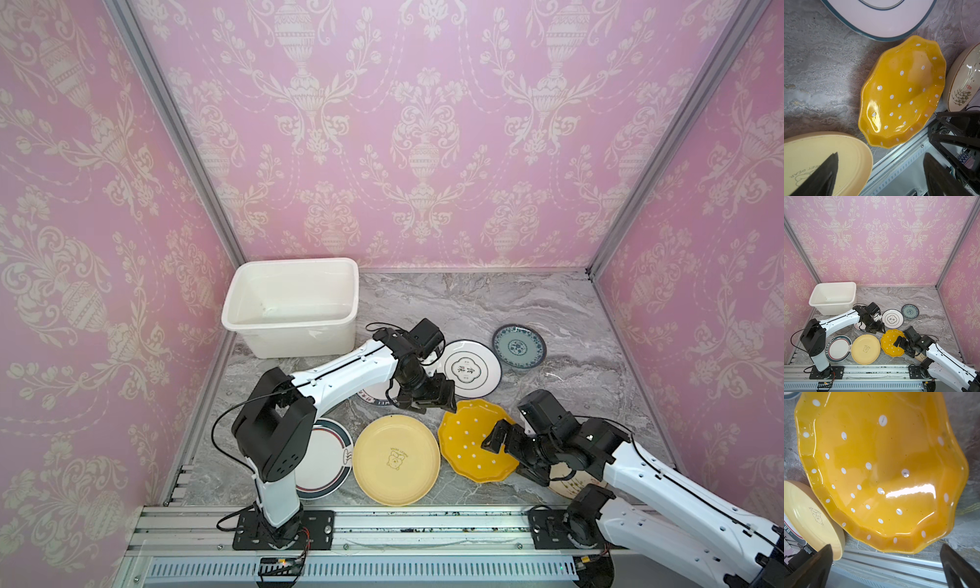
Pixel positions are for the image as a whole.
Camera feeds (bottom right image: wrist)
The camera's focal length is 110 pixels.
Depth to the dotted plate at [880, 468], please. Maybe 12.1 cm.
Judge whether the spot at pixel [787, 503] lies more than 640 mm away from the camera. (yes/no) No
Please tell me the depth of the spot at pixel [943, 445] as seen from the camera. 7.7 cm.
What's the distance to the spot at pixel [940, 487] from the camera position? Somewhere near 9.5 cm.
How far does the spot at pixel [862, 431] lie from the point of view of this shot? 11.2 cm from the camera.
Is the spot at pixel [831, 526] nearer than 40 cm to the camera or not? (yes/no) Yes
